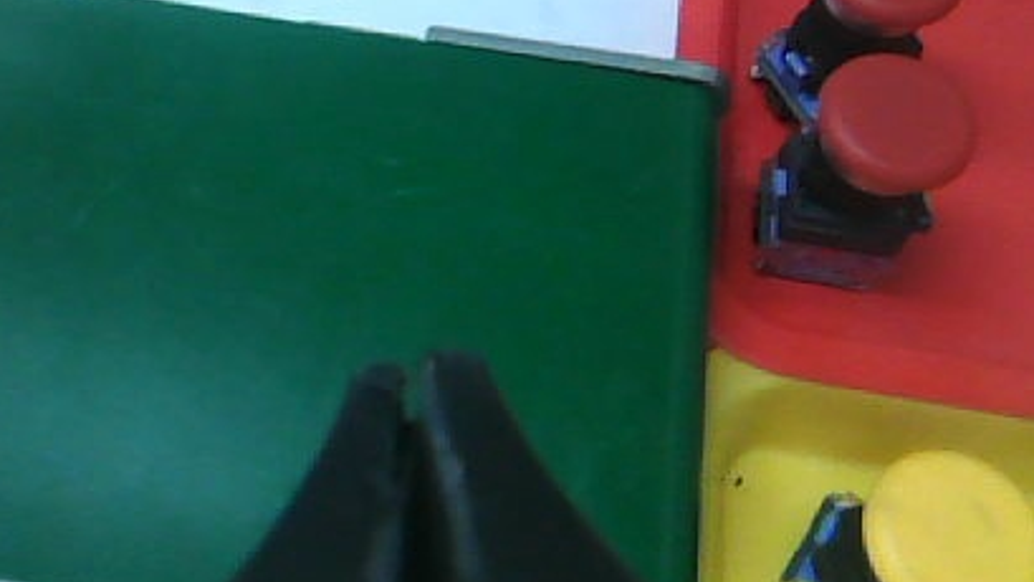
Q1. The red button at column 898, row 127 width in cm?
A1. 3.7 cm.

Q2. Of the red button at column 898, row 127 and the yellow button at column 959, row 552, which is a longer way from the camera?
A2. The red button.

